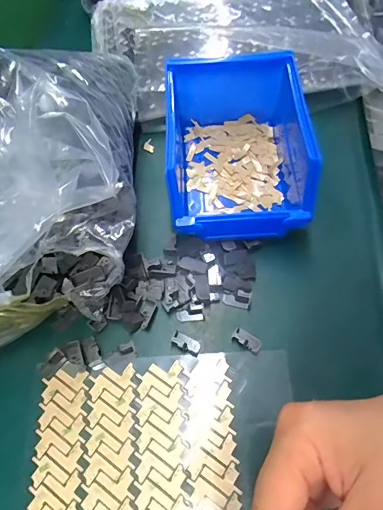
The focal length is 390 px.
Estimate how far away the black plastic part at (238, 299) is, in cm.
29.4
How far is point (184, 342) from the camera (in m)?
0.276
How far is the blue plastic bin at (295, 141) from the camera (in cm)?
32.1
